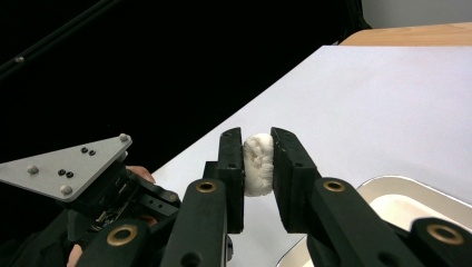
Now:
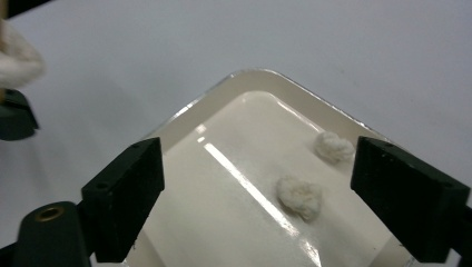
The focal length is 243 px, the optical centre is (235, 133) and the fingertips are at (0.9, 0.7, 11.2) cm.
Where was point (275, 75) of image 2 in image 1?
[408, 180]
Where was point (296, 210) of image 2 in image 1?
out of view
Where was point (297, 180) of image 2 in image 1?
out of view
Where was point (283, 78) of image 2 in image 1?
[418, 184]
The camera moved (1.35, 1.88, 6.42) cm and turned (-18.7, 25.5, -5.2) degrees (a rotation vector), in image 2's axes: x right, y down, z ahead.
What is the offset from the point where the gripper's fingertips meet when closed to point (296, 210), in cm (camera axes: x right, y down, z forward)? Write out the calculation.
Match in image 1: out of view, so can't triangulate
Depth by eye ≈ 13.2 cm
Right of the camera = (x − centre x) × depth ÷ focal length = (296 − 235) × 13.2 ÷ 243 = 3.3 cm
Down from the camera = (y − centre y) × depth ÷ focal length = (210 − 133) × 13.2 ÷ 243 = 4.2 cm
From the fingertips = (right, down, depth) − fingertips = (3.3, 4.2, 13.2) − (0.9, 0.7, 11.2) = (2.4, 3.5, 2.0) cm
Would closing now pinch that exact spot? no
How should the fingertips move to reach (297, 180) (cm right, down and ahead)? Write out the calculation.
Match in image 1: out of view, so can't triangulate
Depth by eye ≈ 14.0 cm
Right of the camera = (x − centre x) × depth ÷ focal length = (297 − 235) × 14.0 ÷ 243 = 3.6 cm
Down from the camera = (y − centre y) × depth ÷ focal length = (180 − 133) × 14.0 ÷ 243 = 2.7 cm
From the fingertips = (right, down, depth) − fingertips = (3.6, 2.7, 14.0) − (0.9, 0.7, 11.2) = (2.7, 2.0, 2.8) cm
Would closing now pinch that exact spot? no
